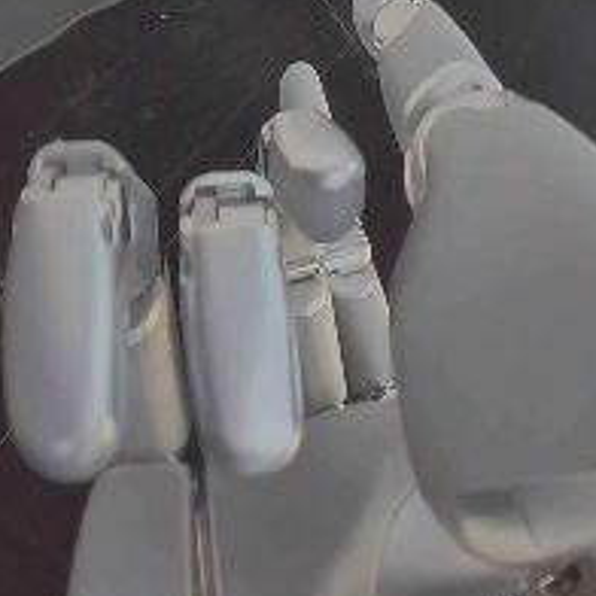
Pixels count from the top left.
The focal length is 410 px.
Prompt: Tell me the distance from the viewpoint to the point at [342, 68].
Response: The range from the camera to the point at [342, 68] is 36.4 inches.

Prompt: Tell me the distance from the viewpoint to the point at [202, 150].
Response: The range from the camera to the point at [202, 150] is 31.9 inches.

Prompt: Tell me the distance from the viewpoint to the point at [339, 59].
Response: The range from the camera to the point at [339, 59] is 36.5 inches.

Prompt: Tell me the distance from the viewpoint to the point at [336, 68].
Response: The range from the camera to the point at [336, 68] is 36.3 inches.

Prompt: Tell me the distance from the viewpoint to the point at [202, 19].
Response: The range from the camera to the point at [202, 19] is 33.7 inches.

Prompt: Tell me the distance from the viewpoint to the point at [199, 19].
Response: The range from the camera to the point at [199, 19] is 33.6 inches.

